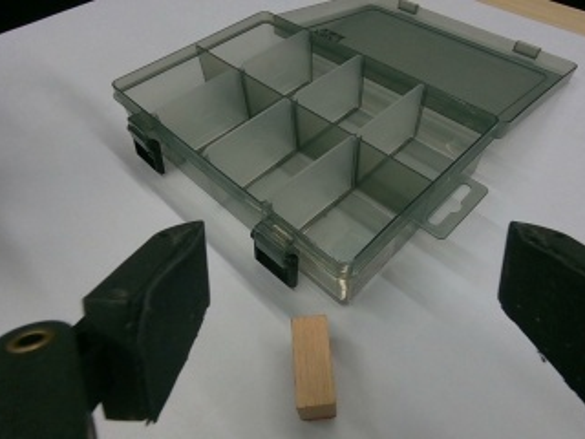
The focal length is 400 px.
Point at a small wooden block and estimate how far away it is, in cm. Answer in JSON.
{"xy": [313, 364], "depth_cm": 15.3}
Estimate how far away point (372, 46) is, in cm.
33.7
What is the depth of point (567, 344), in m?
0.076
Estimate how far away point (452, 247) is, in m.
0.214
